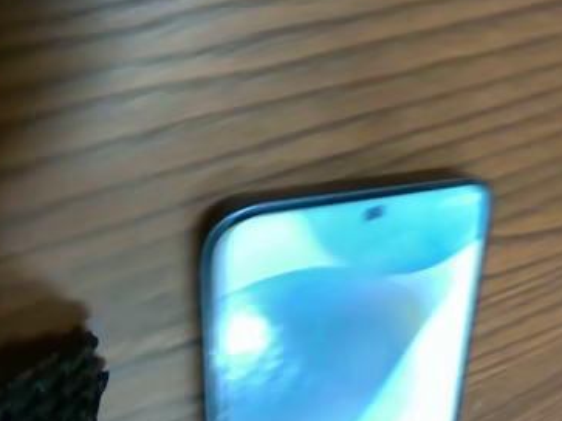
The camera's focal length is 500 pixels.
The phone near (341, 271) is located 2.4 cm from the end effector's fingertips.
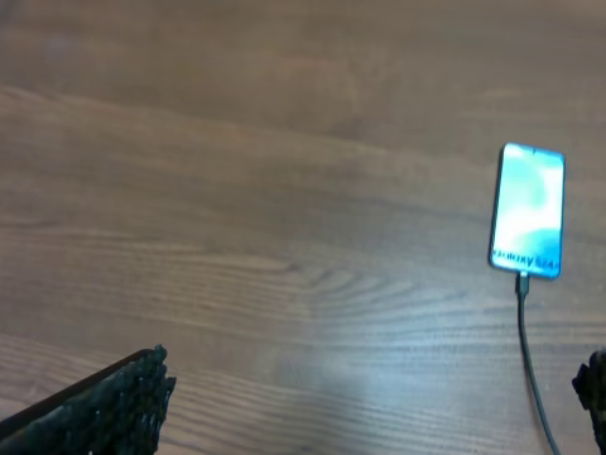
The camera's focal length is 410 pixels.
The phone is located 42.2 cm from the end effector's fingertips.
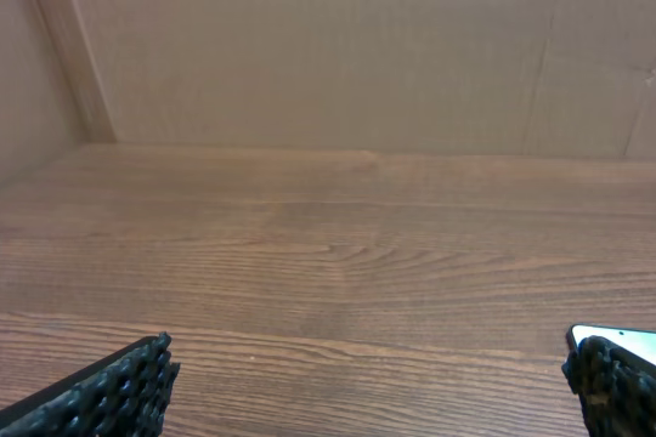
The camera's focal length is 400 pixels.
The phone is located 29.3 cm from the end effector's fingertips.
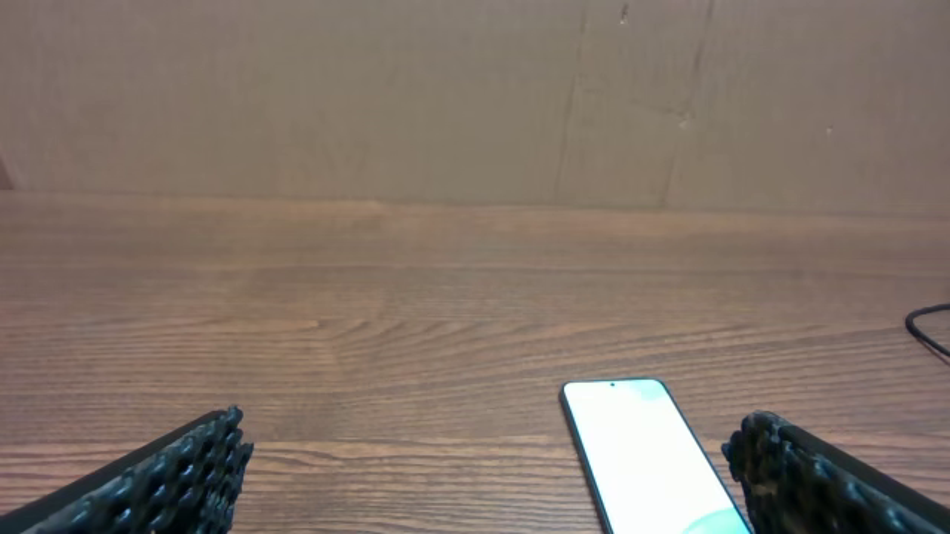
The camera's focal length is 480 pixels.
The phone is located 22.0 cm from the end effector's fingertips.
